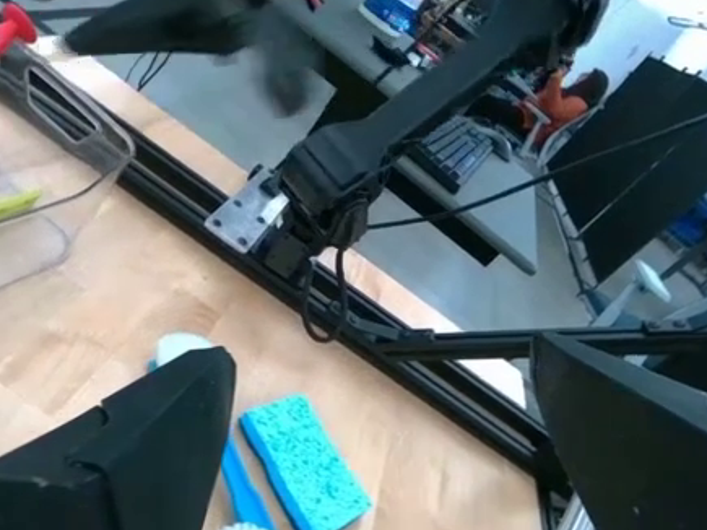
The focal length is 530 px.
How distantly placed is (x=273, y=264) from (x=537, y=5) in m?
0.339

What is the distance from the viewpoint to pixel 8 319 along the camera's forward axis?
1.122 ft

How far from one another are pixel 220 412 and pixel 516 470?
0.542 m

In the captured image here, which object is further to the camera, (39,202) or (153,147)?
(153,147)

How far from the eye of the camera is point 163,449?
0.072 metres

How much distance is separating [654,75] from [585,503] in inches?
168.66

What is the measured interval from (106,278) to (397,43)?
80.4cm

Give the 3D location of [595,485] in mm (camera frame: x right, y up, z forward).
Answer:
(39, -36, 87)

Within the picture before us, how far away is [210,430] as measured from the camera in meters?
0.090

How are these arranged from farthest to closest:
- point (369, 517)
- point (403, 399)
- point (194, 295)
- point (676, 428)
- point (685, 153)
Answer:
point (685, 153), point (403, 399), point (194, 295), point (369, 517), point (676, 428)

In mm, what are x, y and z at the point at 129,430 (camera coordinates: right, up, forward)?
(-29, -21, 66)

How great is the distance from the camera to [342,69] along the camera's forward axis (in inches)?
33.39

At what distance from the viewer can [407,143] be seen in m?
0.495

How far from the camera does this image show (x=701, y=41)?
447.3 cm

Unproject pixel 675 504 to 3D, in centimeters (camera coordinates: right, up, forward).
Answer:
(4.2, -3.1, 7.0)

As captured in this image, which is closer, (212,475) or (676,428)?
(676,428)

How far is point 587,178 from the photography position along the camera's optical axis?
13.361ft

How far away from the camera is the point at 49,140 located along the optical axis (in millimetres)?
483

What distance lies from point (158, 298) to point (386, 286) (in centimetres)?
30.7

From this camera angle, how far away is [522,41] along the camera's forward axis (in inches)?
18.66

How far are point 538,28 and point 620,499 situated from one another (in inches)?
18.79

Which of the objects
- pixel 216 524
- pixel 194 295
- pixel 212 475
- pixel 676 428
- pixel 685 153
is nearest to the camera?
pixel 676 428

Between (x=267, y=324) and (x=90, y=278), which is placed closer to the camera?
(x=90, y=278)
